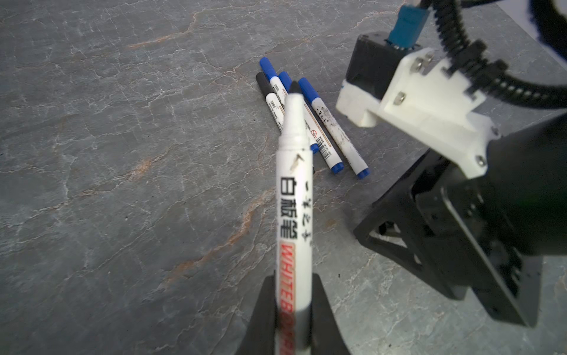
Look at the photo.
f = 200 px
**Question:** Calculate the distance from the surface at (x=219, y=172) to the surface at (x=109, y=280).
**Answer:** I get 116 millimetres.

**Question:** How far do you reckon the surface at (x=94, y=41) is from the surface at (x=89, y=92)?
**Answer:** Looks like 79 millimetres.

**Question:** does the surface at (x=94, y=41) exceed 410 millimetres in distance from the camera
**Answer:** No

